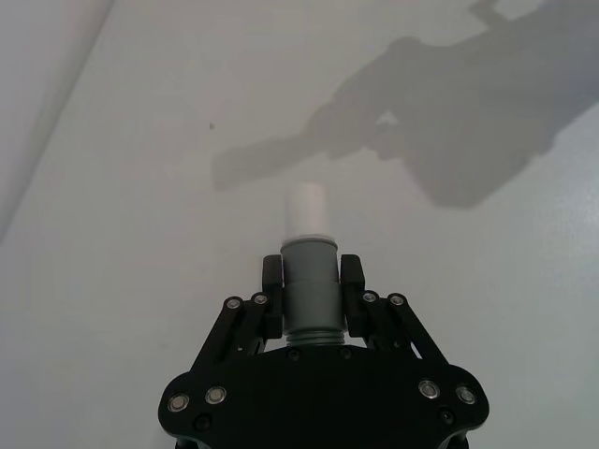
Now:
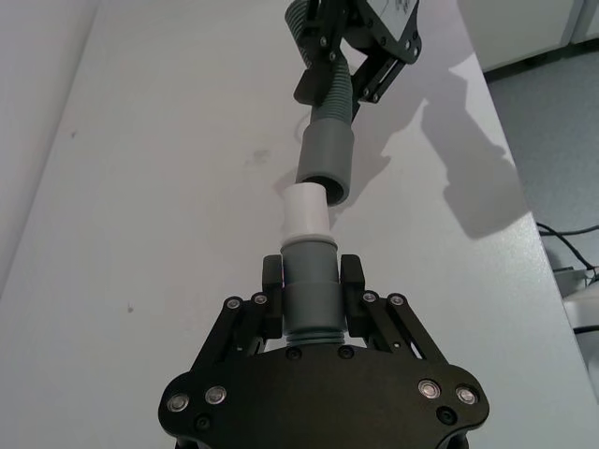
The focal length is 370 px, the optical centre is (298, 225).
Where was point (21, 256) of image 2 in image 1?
[114, 47]
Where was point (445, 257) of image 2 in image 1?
out of view
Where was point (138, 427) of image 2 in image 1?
[206, 251]
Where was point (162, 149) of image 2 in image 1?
out of view
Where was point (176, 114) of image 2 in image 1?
out of view
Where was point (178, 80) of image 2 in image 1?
out of view
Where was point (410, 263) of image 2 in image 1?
[580, 169]
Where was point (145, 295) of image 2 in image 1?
[239, 120]
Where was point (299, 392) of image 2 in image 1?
on the gripper
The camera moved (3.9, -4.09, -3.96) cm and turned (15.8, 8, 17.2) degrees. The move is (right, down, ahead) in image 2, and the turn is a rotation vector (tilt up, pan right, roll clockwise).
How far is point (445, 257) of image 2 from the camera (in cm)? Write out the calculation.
Same point in image 1: out of view, so can't triangulate
Depth: about 26.9 cm
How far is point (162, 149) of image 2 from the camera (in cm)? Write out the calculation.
Same point in image 1: out of view, so can't triangulate
Depth: about 40.3 cm
